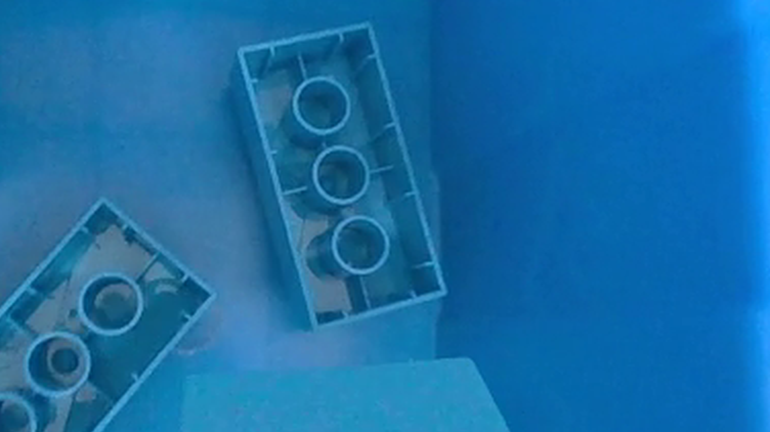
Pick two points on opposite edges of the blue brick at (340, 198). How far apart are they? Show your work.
Actual span ≈ 6.6 cm
Endpoints: (295, 39), (373, 313)
Span in pixels = √((373 − 295)² + (313 − 39)²) = 285 px
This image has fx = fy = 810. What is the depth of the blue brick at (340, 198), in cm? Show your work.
Depth = focal length × actual span ÷ span in pixels = 810 × 6.6 ÷ 285 = 18.8 cm
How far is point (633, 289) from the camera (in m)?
0.12
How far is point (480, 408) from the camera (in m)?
0.07
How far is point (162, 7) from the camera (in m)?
0.19
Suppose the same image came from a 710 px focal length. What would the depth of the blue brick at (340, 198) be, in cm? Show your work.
Depth = focal length × actual span ÷ span in pixels = 710 × 6.6 ÷ 285 = 16.4 cm
